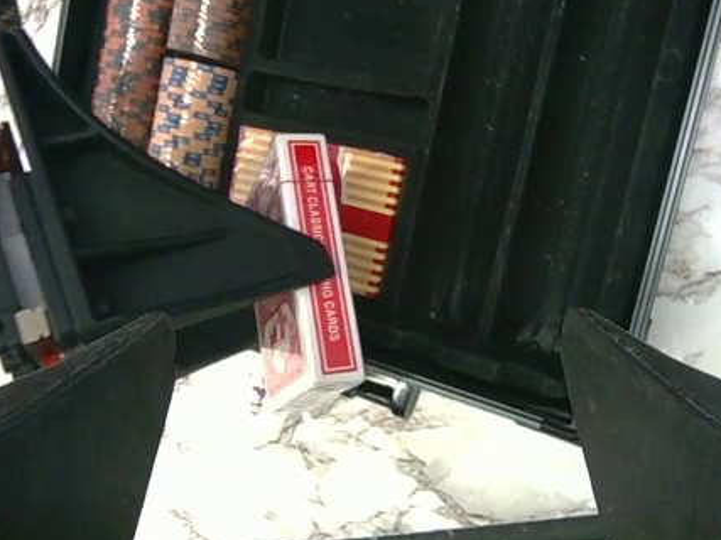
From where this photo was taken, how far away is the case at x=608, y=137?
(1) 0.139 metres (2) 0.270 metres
(2)
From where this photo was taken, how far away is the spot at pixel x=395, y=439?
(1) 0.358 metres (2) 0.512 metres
(1)
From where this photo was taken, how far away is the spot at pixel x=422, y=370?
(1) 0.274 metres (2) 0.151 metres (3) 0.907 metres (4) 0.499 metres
(1)
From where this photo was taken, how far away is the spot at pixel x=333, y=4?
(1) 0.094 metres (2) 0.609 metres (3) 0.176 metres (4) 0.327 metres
(4)
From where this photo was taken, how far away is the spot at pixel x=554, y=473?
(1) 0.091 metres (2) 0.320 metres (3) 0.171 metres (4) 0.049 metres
(2)
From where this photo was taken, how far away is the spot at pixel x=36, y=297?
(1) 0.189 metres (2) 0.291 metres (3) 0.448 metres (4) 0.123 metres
(1)
